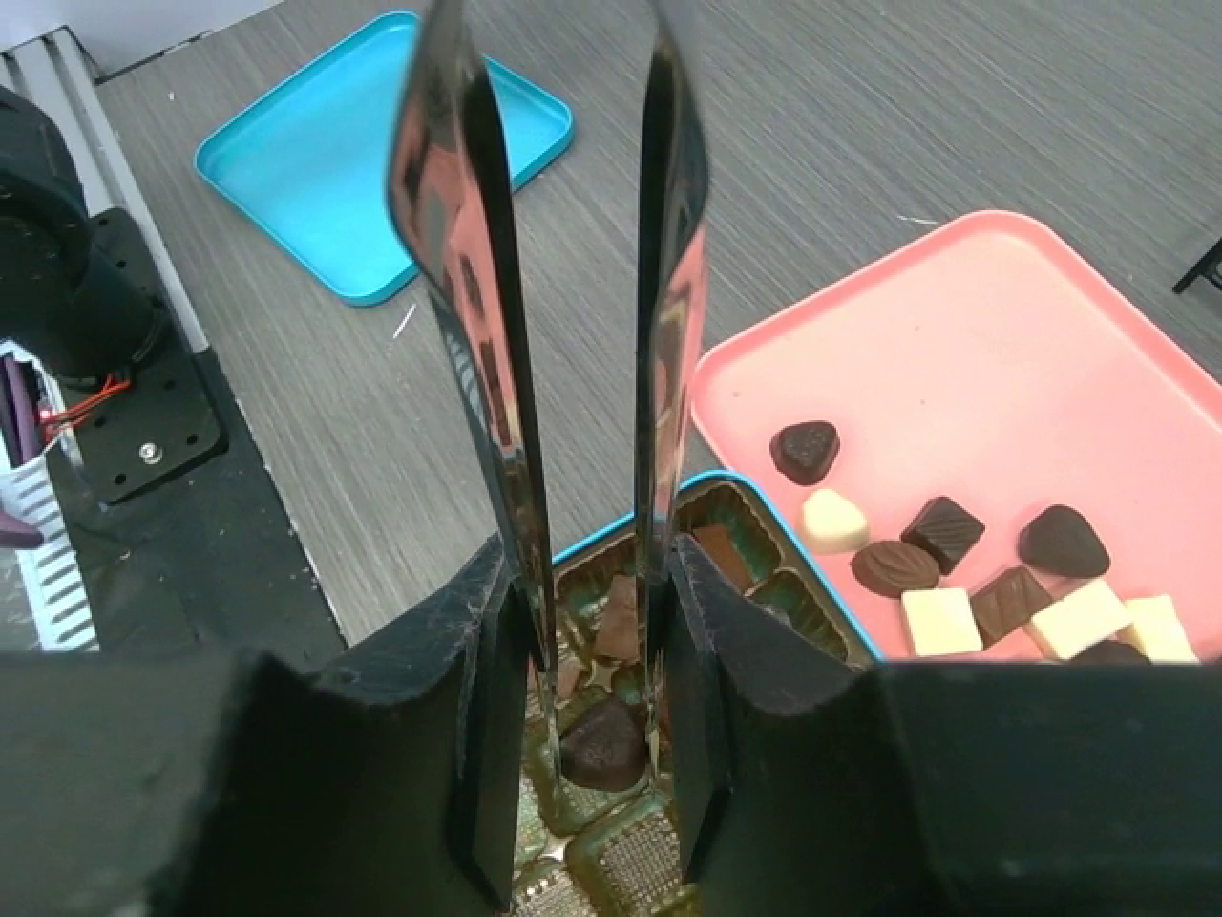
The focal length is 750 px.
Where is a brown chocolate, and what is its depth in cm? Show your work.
Position in the image: (892, 568)
Endpoints: (852, 569), (938, 569)
Size in the image = 938 - 852 = 86 px
True size ≈ 3.6 cm
Distance = focal length * true size / size in the image = 750 * 3.6 / 86 = 31.4 cm
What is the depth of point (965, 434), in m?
0.359
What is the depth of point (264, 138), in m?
0.488
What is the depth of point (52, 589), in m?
0.365
